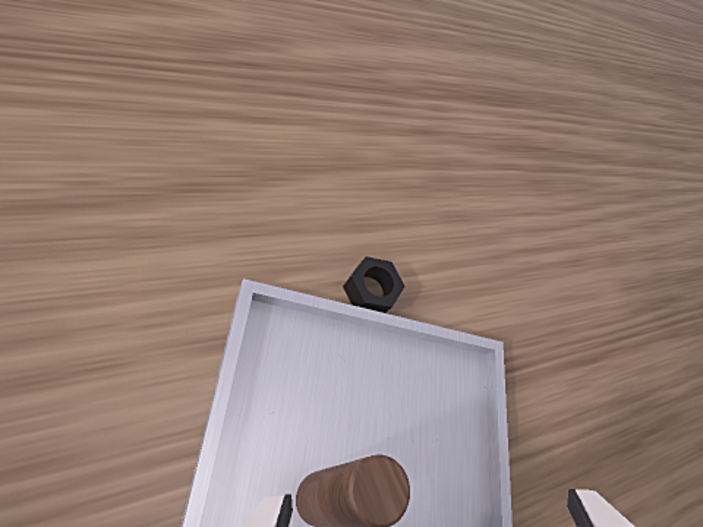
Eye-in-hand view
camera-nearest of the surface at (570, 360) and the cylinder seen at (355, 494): The cylinder seen at (355, 494).
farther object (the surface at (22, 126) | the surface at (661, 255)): The surface at (661, 255).
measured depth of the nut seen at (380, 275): 10 inches.
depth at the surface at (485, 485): 9 inches.
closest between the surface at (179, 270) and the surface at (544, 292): The surface at (179, 270).
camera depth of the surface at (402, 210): 11 inches.
